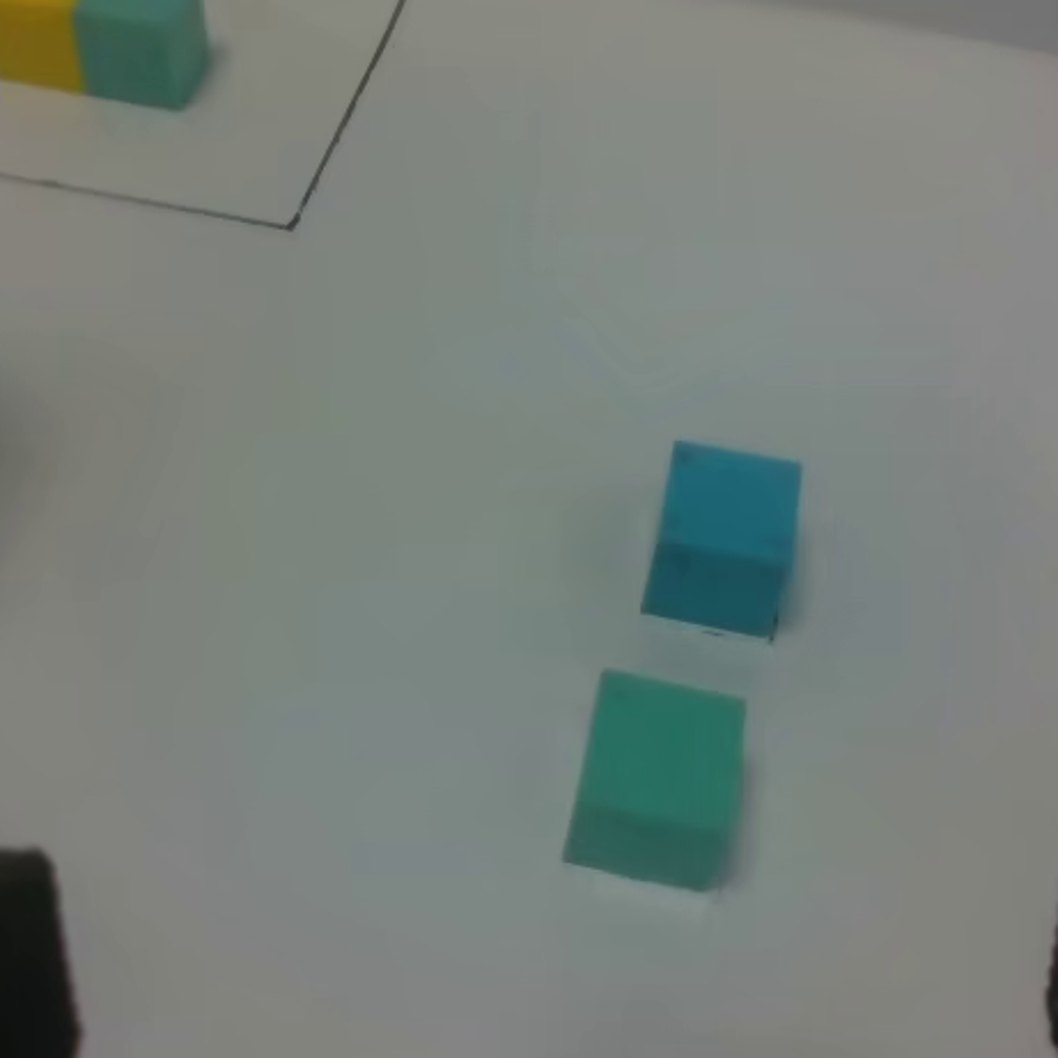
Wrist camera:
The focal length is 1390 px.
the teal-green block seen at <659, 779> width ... 0.040 meters
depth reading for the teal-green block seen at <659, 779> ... 0.349 meters
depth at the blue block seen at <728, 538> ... 0.396 meters
